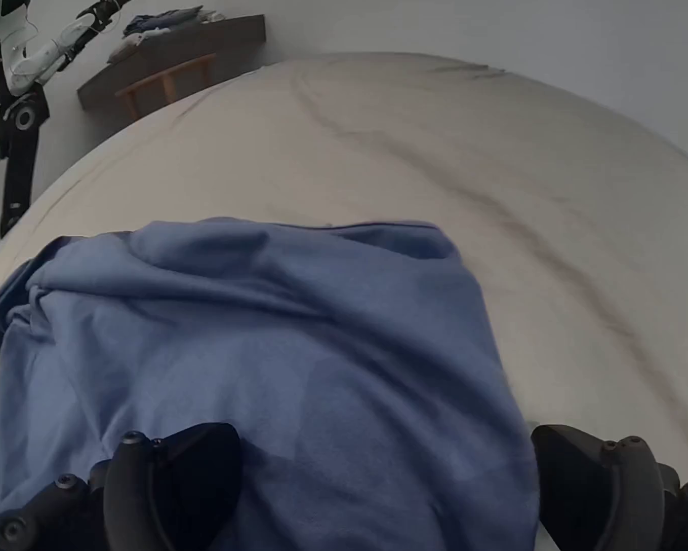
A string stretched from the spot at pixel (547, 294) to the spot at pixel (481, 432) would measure 0.082 meters.
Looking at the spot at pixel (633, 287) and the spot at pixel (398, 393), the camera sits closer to the spot at pixel (398, 393).
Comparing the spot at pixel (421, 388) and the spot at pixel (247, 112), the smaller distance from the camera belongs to the spot at pixel (421, 388).
